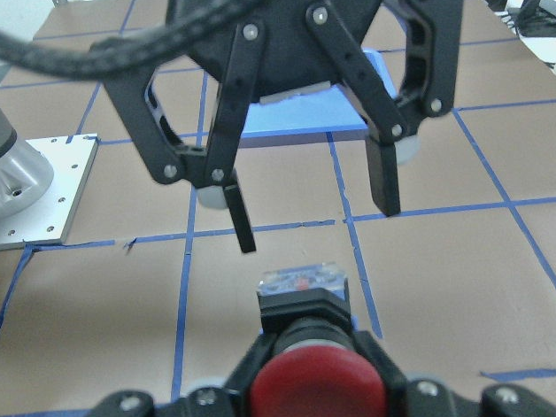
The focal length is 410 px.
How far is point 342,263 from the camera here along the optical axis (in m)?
0.557

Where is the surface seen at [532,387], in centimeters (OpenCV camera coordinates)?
(27.4, 19.2, 43.4)

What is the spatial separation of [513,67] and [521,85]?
0.065m

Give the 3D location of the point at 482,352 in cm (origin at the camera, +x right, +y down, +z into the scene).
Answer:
(23.4, 16.5, 46.3)

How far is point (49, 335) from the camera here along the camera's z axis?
0.525m

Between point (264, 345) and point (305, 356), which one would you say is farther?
point (264, 345)

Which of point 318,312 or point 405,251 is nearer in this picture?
point 318,312

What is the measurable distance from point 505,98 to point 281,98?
2.517 ft

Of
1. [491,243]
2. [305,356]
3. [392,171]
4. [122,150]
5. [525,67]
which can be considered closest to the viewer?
[305,356]

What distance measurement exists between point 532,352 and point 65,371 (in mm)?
543

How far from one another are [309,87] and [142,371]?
1.442 feet

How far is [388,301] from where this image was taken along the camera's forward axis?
51.4 centimetres

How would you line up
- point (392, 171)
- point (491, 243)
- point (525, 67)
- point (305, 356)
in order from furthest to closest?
1. point (525, 67)
2. point (491, 243)
3. point (392, 171)
4. point (305, 356)

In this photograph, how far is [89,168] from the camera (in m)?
0.727

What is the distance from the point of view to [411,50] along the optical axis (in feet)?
0.549

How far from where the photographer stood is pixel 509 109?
2.447 feet

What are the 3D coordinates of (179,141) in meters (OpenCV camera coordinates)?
(-0.042, -0.029, 0.174)

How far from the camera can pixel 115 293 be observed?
0.556 m

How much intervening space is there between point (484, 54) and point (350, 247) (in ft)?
1.982

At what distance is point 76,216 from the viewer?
65.6 cm

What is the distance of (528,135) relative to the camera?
0.694 meters

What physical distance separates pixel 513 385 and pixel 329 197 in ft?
1.768

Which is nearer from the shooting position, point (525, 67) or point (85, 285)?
point (85, 285)
